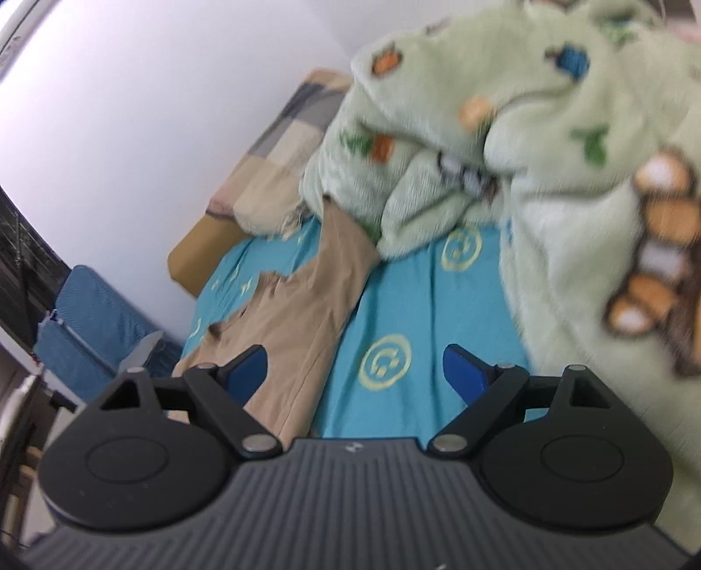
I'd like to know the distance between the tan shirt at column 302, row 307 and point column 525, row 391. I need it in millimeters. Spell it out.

Four hundred eighty-four millimetres.

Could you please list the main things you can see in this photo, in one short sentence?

I can see a fleece blanket, a tan garment, a checked pillow, a teal sheet, a blue fabric item and a black gripper.

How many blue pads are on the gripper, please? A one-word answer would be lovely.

Two

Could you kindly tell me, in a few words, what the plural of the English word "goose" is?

The plural is "geese"

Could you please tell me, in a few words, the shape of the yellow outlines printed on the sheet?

Round, like circles

